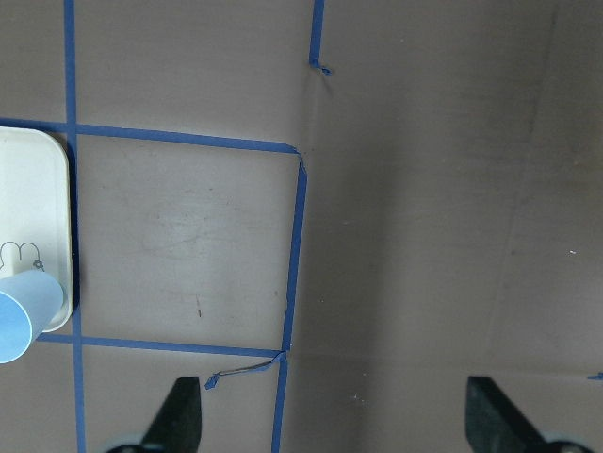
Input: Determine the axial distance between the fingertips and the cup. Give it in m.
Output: 0.258
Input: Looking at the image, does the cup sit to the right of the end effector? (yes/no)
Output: no
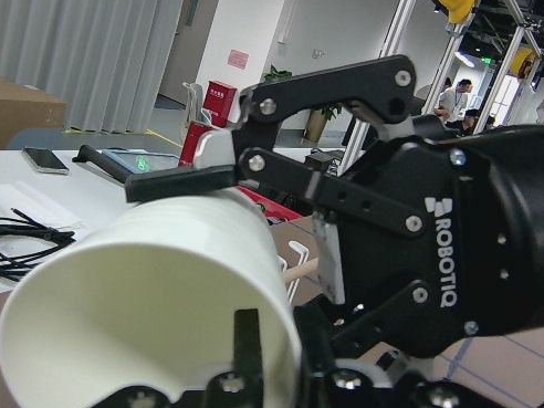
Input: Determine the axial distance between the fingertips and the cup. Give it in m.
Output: 0.025
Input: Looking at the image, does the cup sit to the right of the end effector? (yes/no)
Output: no
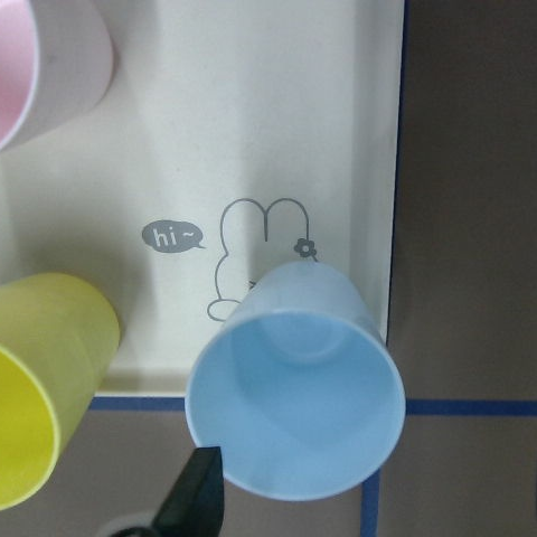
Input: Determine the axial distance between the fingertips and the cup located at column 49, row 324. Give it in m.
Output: 0.043
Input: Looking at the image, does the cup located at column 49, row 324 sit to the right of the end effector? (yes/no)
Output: no
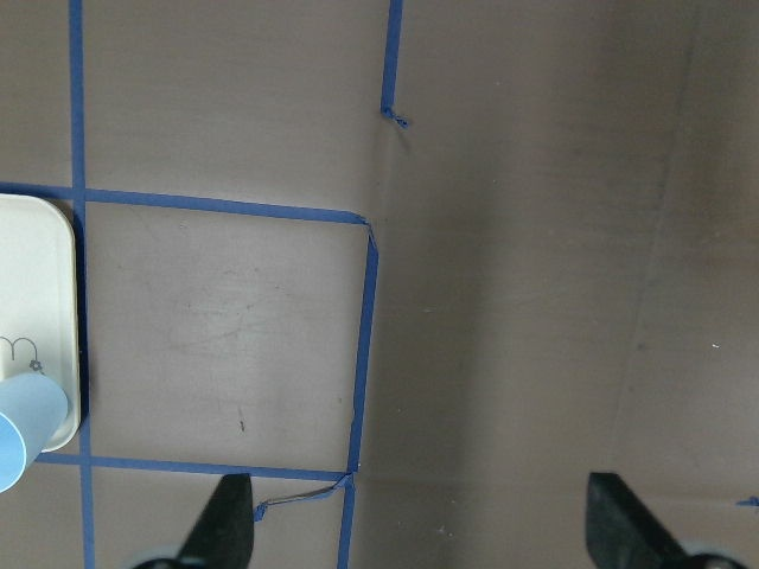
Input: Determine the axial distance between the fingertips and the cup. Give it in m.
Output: 0.262
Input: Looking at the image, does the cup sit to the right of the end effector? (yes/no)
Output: no
